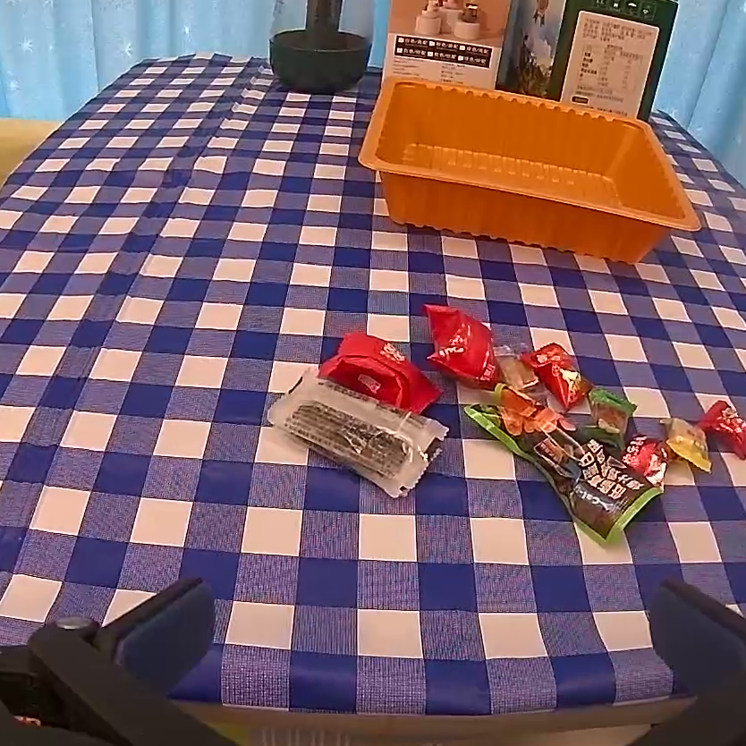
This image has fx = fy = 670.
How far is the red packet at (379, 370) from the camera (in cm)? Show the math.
Real span ≈ 6.5 cm
Endpoints: (336, 351), (438, 397)
Span in pixels = √((438 - 336)² + (397 - 351)²) = 112 px
Distance = focal length · real span / span in pixels = 670 · 6.5 / 112 = 38.9 cm
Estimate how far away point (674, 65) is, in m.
0.865
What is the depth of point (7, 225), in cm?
45.8
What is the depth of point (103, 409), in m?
0.350
